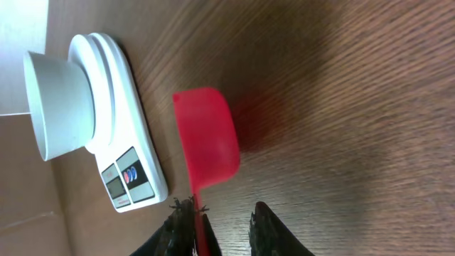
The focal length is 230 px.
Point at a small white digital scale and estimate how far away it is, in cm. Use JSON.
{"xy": [119, 144], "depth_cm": 26.0}
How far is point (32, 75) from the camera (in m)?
0.276
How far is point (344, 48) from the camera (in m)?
0.103
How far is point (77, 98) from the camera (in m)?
0.233
